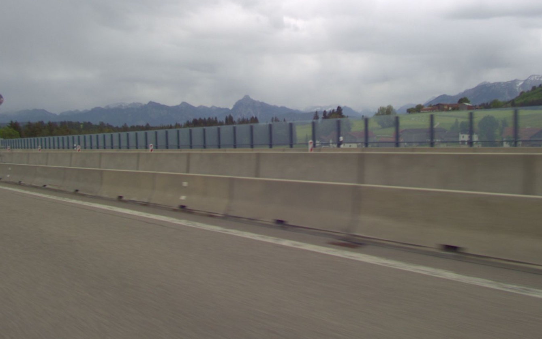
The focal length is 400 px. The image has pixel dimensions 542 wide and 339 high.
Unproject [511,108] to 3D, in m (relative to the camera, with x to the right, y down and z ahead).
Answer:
(11.41, -2.81, 18.61)

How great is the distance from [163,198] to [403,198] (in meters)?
6.12

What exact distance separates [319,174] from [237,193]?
1892 mm

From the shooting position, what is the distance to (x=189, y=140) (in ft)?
119

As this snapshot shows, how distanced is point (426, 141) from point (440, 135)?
780 mm

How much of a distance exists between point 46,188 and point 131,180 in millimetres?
6139

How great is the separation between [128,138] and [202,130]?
1371 cm

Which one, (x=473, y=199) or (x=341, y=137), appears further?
(x=341, y=137)

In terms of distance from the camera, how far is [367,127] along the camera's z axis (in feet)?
78.3

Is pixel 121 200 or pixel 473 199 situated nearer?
pixel 473 199

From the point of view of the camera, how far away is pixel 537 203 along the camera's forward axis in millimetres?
4728

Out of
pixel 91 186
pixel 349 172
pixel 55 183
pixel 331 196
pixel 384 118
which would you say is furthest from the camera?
pixel 384 118

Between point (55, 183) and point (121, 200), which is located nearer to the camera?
point (121, 200)

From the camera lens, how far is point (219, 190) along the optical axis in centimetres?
865

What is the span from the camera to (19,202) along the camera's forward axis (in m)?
12.1

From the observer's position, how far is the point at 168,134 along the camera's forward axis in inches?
1537

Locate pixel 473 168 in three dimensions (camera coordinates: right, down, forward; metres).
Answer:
(3.41, -0.01, 6.70)

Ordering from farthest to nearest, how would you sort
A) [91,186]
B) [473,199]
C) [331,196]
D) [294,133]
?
[294,133] > [91,186] > [331,196] > [473,199]

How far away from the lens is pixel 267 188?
7.67 m

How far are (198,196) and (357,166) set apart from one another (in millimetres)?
3581

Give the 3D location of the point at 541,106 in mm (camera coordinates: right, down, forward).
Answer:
(12238, -2750, 17705)

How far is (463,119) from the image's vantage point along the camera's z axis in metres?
20.1

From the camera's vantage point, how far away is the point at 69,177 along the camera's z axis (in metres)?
14.2
